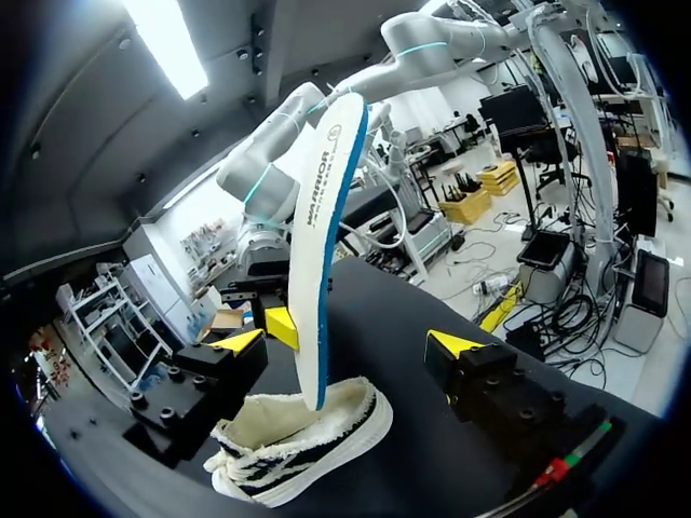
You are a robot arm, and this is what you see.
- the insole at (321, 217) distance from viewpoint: 0.13 meters
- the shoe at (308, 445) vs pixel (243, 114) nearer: The shoe at (308, 445)
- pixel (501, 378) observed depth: 0.05 meters
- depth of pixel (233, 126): 3.66 meters
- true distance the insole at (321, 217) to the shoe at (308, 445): 0.19 meters
